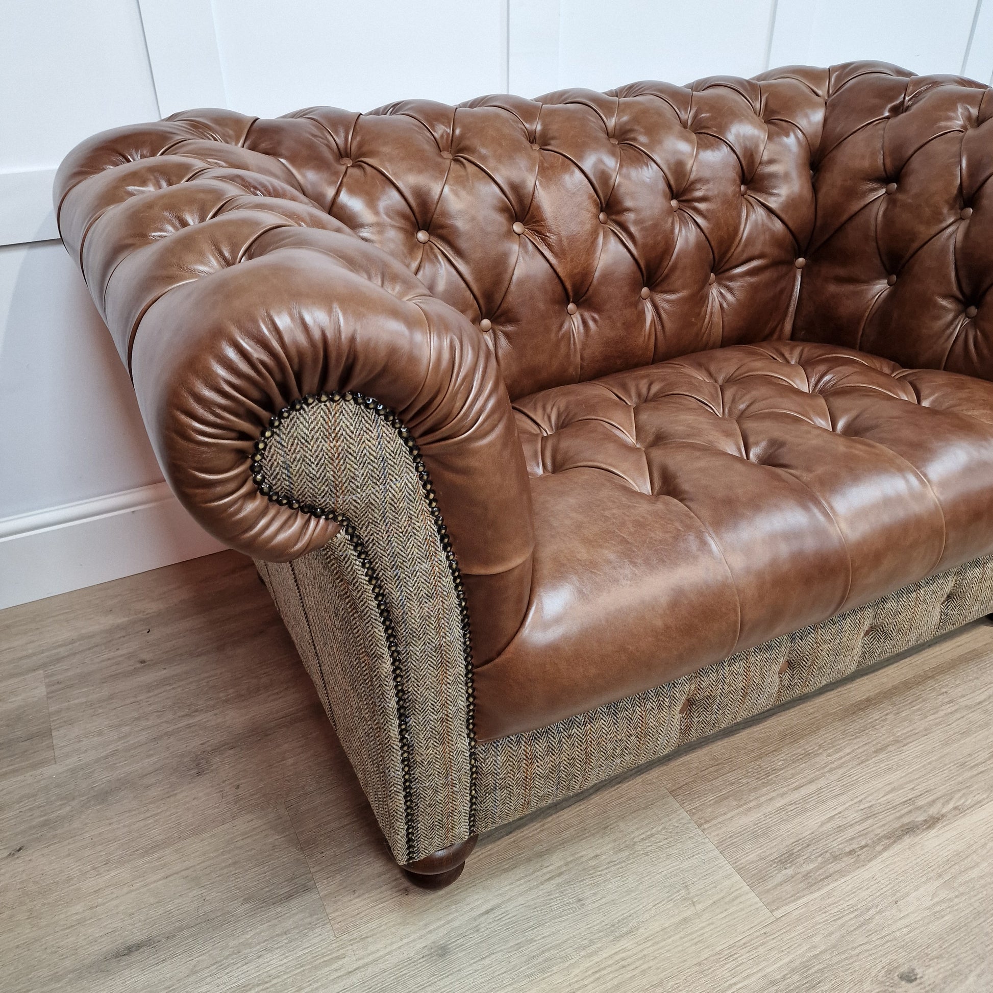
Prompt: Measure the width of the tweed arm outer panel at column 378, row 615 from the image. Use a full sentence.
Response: The span of the tweed arm outer panel at column 378, row 615 from edge to edge is 0.19 meters.

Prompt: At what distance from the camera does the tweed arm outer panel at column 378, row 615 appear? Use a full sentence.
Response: The tweed arm outer panel at column 378, row 615 sits 1.22 meters from the camera.

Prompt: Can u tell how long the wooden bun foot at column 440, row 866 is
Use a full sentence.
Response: Measured end to end, the wooden bun foot at column 440, row 866 is approximately 0.09 meters.

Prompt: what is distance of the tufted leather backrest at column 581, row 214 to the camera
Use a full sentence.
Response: Along the camera's viewing axis, the tufted leather backrest at column 581, row 214 is 1.86 meters out.

